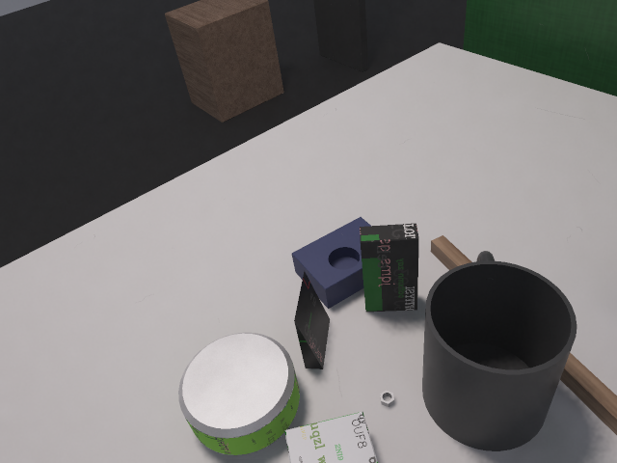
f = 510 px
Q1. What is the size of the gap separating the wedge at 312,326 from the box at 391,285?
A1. around 0.031 meters

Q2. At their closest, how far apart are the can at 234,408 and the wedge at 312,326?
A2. around 0.010 meters

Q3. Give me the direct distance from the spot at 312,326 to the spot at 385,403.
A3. around 0.078 meters

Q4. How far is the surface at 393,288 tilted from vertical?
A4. around 0 degrees

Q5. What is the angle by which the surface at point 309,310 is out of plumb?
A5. around 13 degrees

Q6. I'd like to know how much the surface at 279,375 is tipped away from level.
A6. around 0 degrees

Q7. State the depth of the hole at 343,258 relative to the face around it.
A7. around 0.013 meters

